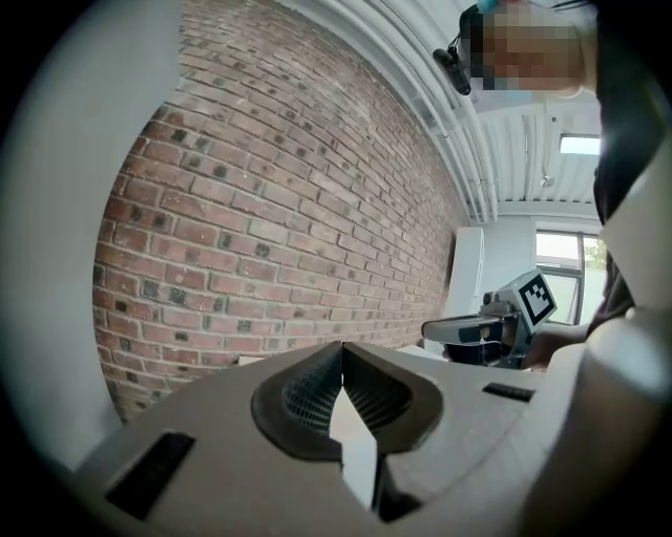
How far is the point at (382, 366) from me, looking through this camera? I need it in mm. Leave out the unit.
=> 72
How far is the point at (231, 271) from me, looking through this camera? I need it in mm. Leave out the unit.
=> 397
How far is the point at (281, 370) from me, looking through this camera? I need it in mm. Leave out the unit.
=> 68
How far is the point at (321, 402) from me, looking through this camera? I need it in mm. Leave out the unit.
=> 81
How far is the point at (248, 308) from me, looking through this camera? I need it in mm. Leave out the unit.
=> 434
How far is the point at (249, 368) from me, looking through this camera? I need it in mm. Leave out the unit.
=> 68
